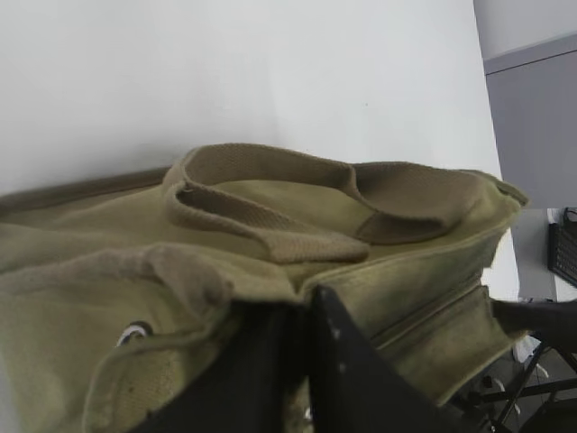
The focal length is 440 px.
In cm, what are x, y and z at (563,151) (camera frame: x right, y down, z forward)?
(59.1, -10.9, 96.4)

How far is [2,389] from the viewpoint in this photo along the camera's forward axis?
23.7 cm

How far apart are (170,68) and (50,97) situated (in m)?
0.087

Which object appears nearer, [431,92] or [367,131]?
[367,131]

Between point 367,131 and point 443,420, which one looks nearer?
point 443,420

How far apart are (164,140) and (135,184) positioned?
0.039m

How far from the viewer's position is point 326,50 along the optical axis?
1.445 feet

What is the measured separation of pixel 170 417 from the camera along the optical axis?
6.4 cm

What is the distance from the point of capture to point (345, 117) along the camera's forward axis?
456mm

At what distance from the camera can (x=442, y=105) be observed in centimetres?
59.2

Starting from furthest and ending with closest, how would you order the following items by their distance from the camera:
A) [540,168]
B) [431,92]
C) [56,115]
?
[540,168] > [431,92] > [56,115]

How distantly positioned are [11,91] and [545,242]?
1252 millimetres

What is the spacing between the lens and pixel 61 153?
27.1cm

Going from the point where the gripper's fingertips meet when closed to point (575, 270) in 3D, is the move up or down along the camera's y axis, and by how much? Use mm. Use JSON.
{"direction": "down", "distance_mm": 149}

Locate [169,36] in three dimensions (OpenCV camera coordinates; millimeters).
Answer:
(-87, -120, 323)

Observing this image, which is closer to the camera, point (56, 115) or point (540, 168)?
point (56, 115)

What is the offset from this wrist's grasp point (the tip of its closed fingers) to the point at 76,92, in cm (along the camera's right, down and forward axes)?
(-13.5, -10.3, 15.8)

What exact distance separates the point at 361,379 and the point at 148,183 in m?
0.257

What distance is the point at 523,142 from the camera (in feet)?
3.320

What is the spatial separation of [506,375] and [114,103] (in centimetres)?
188.7

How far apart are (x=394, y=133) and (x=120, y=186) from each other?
32.8 centimetres

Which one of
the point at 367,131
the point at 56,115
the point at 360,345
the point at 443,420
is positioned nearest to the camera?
the point at 443,420

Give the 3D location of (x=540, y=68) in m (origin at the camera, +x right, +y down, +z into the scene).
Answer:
(0.531, -0.282, 0.944)

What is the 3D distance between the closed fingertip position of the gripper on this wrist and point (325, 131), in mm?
333

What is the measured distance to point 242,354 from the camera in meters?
0.083

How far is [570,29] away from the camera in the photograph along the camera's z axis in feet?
2.035

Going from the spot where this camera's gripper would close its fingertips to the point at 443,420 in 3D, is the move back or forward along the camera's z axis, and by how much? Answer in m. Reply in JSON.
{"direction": "back", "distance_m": 0.056}
